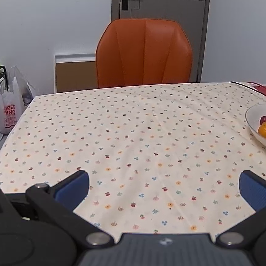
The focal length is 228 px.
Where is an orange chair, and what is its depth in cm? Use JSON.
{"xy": [144, 54], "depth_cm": 117.0}
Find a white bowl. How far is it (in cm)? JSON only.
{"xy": [255, 113], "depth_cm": 52.6}
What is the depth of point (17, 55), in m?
1.684
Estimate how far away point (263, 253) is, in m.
0.050
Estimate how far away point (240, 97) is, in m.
0.676
